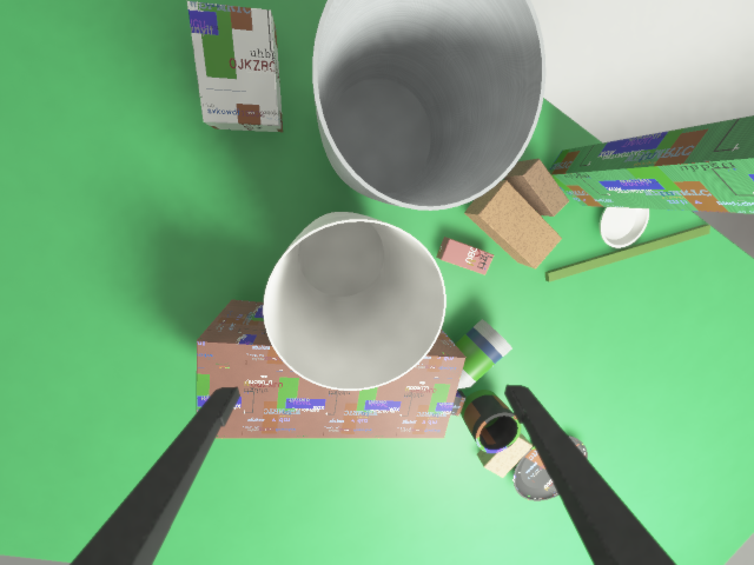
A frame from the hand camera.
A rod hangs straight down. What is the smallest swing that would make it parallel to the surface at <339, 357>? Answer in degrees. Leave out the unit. 1
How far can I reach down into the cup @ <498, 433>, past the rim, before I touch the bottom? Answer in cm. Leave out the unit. 4
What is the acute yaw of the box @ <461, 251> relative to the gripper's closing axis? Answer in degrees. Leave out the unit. 20
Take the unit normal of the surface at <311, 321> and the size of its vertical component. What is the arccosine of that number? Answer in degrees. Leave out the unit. 88
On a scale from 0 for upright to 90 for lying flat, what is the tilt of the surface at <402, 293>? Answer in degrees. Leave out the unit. 2
